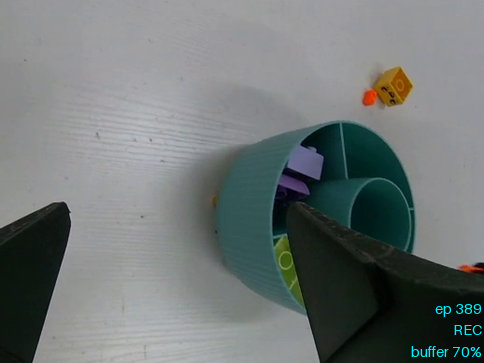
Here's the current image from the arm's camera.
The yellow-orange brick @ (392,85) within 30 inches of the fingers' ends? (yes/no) yes
